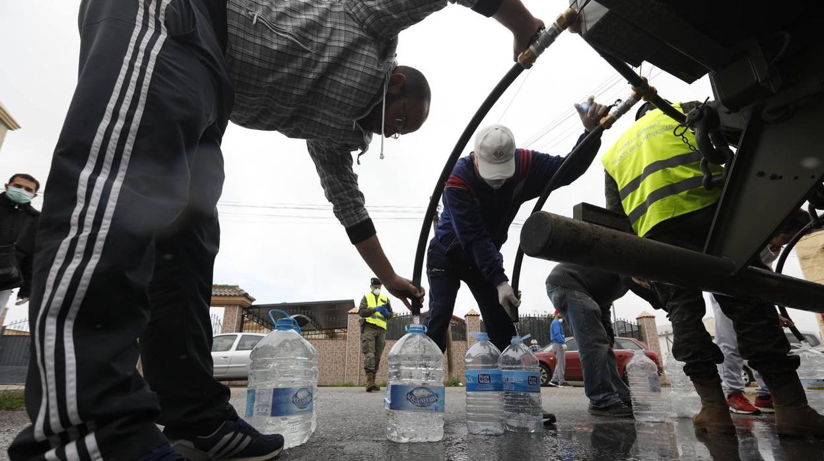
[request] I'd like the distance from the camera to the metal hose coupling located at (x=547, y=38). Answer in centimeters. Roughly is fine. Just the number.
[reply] 111
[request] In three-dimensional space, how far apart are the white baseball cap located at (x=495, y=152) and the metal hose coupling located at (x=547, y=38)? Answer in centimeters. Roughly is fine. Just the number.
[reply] 66
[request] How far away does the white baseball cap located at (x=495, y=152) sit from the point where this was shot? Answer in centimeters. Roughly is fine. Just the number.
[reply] 175
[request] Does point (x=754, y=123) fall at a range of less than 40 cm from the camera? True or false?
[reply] false
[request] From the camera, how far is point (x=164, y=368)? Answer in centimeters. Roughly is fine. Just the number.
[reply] 92
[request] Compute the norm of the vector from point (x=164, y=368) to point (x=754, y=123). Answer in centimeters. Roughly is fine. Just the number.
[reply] 114
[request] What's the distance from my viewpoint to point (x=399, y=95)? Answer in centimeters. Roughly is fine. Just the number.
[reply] 123
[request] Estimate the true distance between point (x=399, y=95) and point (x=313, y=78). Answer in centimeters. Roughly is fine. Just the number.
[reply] 27
